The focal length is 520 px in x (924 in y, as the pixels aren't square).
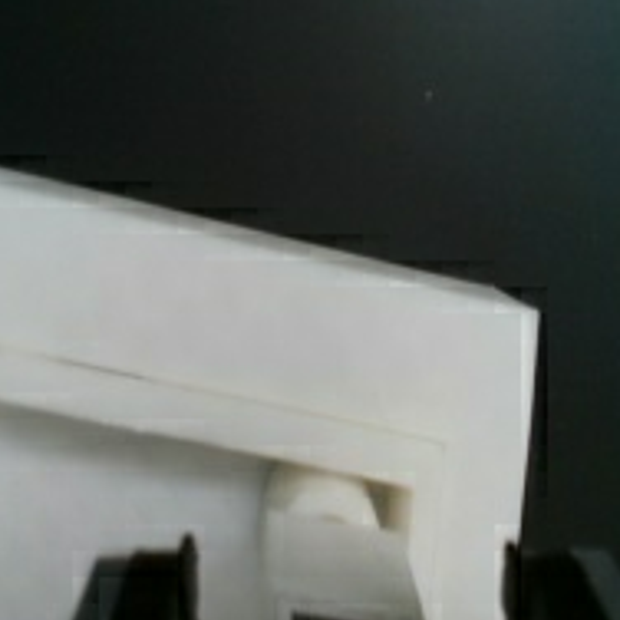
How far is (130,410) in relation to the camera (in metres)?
0.12

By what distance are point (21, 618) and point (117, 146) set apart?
0.08 metres

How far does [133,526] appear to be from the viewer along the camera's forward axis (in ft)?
0.48

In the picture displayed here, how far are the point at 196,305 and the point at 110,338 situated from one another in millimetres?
19

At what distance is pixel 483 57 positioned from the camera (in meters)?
0.14

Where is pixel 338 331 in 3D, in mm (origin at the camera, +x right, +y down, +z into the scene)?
(6, 3, 119)

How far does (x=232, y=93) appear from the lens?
14.1cm

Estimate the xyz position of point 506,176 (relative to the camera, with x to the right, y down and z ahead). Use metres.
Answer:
(0.056, -0.021, 0.147)

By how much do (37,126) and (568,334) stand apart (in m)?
0.15

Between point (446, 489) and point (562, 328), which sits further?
point (562, 328)

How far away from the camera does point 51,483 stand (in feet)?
0.47

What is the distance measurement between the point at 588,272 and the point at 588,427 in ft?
0.09

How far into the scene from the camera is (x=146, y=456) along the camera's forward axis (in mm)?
145

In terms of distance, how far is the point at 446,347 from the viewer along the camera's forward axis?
4.75 inches

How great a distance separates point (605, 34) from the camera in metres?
0.15

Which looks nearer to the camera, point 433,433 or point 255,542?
point 433,433

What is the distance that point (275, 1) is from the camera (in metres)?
0.14

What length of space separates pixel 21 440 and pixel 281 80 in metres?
0.09

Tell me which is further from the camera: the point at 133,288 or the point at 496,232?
the point at 496,232

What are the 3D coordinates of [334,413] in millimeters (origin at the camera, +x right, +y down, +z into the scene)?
(6, 14, 120)

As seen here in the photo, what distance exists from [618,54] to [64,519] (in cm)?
17.1
